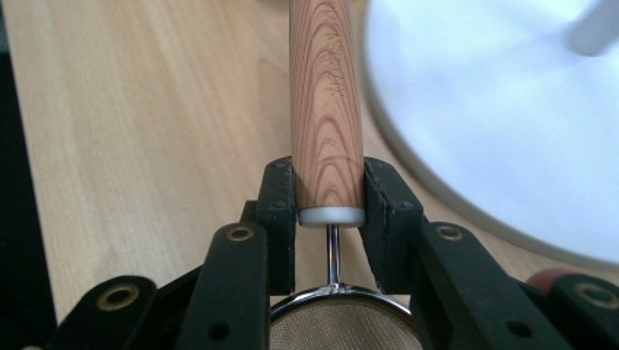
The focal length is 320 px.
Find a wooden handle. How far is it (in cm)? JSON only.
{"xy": [327, 143], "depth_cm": 9.5}
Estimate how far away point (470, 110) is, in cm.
14.0
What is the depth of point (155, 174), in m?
0.15
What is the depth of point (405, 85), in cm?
14.5
